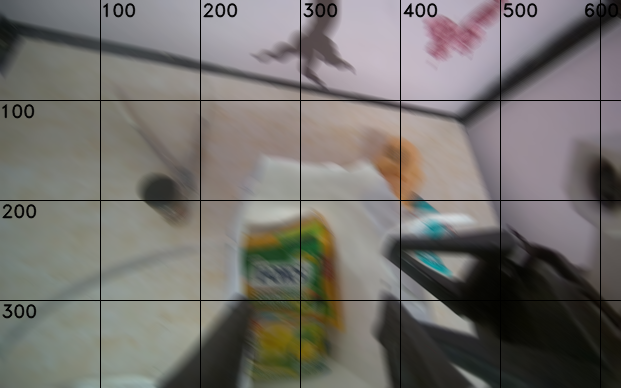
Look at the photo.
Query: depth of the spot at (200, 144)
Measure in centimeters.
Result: 43.3 centimeters
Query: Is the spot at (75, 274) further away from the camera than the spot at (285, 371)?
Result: yep
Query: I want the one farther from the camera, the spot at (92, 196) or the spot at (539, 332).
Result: the spot at (92, 196)
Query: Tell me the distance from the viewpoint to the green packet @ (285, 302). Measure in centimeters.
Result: 31.3 centimeters
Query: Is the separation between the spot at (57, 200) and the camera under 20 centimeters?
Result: nope
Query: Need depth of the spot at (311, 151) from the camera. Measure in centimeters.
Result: 51.3 centimeters
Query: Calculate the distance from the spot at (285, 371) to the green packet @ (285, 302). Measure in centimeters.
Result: 7.3 centimeters
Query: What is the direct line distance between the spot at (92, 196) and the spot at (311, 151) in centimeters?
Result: 40.0 centimeters
